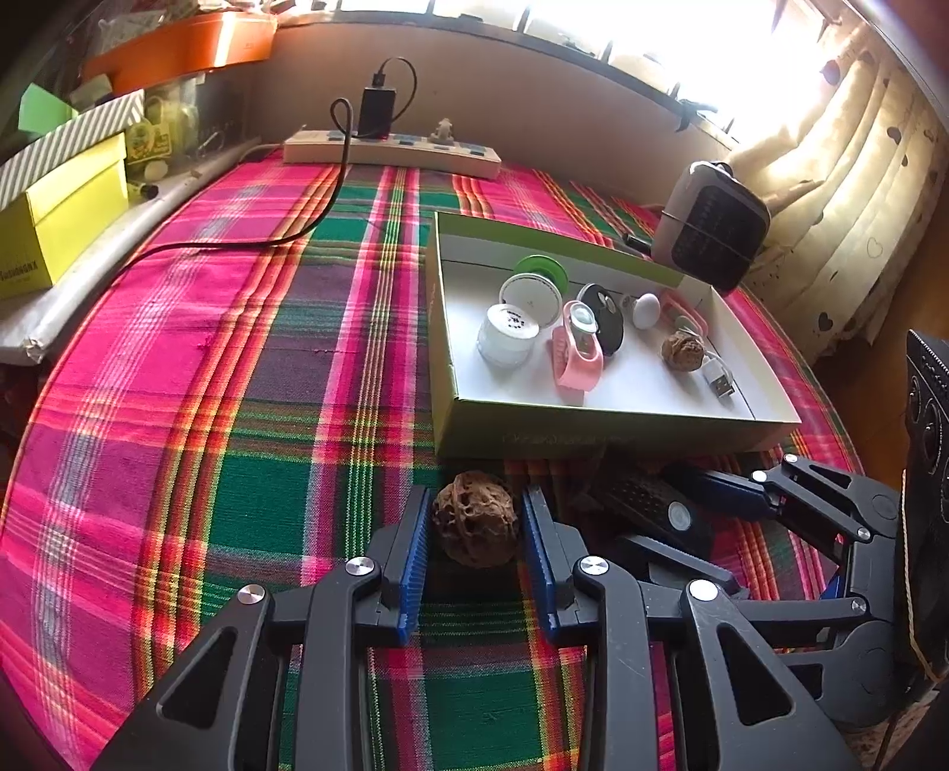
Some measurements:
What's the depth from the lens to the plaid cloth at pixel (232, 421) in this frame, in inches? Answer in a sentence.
In this image, the depth of the plaid cloth at pixel (232, 421) is roughly 4.9 inches.
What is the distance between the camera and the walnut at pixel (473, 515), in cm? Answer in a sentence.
The distance from the camera to the walnut at pixel (473, 515) is 10.1 centimeters.
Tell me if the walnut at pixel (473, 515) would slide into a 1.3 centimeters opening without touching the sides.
No.
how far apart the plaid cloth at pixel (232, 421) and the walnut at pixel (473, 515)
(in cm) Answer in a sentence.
Between the plaid cloth at pixel (232, 421) and the walnut at pixel (473, 515), the distance is 10.3 centimeters.
